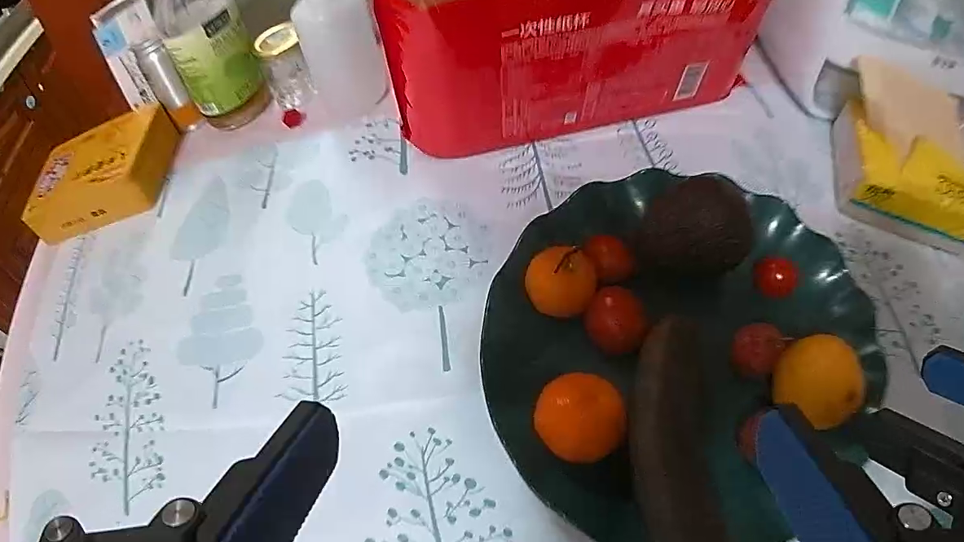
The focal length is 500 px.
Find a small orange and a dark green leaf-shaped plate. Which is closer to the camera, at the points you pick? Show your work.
Small orange: pixel (578, 406), depth: about 22.6 cm
Dark green leaf-shaped plate: pixel (528, 347), depth: about 26.9 cm
Depths: 22.6 < 26.9
Closer to the camera: small orange
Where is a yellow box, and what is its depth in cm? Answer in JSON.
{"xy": [121, 160], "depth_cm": 31.8}
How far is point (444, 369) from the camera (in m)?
0.280
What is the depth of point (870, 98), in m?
0.297
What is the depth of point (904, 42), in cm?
29.0
